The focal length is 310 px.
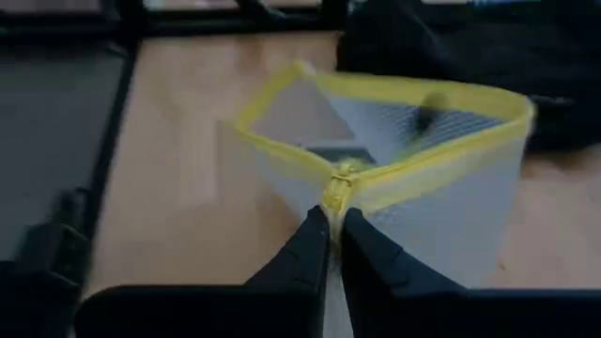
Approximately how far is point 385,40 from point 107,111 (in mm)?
382

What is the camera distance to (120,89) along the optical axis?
0.446 m

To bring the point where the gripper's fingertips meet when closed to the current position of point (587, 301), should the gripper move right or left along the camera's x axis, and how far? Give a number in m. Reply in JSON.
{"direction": "right", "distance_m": 0.022}

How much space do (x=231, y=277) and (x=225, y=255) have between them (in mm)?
23

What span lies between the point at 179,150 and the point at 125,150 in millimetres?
66

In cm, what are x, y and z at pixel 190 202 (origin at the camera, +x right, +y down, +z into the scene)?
(-12.1, 3.5, 33.3)

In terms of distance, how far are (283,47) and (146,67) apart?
22.9 centimetres

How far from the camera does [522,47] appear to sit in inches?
18.84

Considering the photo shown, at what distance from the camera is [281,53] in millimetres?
527

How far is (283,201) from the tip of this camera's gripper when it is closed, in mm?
231

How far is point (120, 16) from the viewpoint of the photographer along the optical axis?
1.622 ft

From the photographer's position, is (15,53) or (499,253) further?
(15,53)

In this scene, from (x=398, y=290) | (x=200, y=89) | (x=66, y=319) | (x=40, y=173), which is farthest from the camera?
(x=200, y=89)

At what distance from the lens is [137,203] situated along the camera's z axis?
1.077 ft

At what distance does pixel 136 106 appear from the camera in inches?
16.79

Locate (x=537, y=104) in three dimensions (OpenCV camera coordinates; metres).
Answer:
(0.304, -0.085, 0.390)

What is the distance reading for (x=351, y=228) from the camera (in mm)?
87

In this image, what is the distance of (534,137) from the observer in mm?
387

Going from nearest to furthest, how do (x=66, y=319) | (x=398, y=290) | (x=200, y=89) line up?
(x=398, y=290)
(x=66, y=319)
(x=200, y=89)

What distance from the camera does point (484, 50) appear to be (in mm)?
479

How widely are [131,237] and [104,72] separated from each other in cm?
30.6

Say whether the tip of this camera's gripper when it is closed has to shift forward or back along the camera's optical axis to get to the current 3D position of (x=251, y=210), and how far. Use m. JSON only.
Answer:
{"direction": "forward", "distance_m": 0.222}

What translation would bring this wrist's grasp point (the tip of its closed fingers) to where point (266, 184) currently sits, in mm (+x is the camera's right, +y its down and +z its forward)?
(-51, -2, 244)

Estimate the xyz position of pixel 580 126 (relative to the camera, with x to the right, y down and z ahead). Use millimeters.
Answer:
(350, -55, 380)

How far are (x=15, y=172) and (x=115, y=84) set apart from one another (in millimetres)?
176

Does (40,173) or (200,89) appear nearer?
(40,173)

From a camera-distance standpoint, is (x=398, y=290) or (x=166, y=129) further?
(x=166, y=129)
